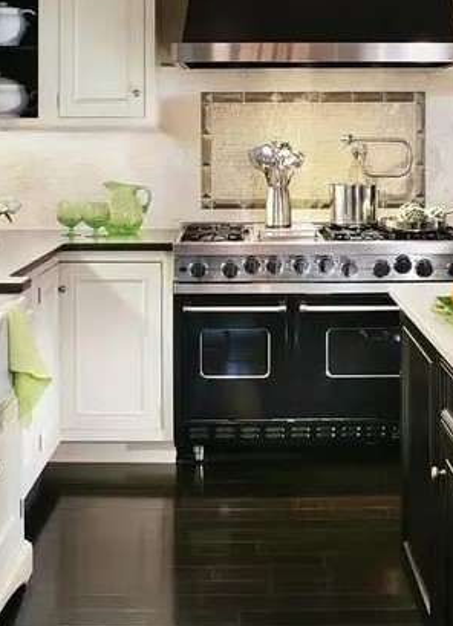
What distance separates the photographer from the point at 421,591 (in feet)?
11.4

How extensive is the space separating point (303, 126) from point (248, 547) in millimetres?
2357

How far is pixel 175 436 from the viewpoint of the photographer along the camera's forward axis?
17.5 ft

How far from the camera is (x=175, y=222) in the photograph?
596cm

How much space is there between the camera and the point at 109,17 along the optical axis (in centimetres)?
545

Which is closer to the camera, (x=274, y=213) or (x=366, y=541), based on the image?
(x=366, y=541)

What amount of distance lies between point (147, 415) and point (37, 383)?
1723 millimetres

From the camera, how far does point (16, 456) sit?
149 inches

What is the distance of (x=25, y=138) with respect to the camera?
5.83 meters

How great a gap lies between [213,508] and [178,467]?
0.63 meters

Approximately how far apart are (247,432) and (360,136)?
154 centimetres

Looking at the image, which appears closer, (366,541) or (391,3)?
(366,541)

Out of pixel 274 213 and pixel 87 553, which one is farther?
pixel 274 213

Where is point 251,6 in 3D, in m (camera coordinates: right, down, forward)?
(0.11, -1.31, 5.45)

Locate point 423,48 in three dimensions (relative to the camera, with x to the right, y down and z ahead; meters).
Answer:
(0.83, -1.11, 5.40)

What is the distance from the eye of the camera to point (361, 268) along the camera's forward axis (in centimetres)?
532

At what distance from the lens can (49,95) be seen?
5.48 m

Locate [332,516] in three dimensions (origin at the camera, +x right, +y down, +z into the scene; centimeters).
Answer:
(38, 73, 464)

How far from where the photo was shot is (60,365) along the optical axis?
5.26 meters

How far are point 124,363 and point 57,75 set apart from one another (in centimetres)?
129

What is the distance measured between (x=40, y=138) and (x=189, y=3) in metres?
0.94
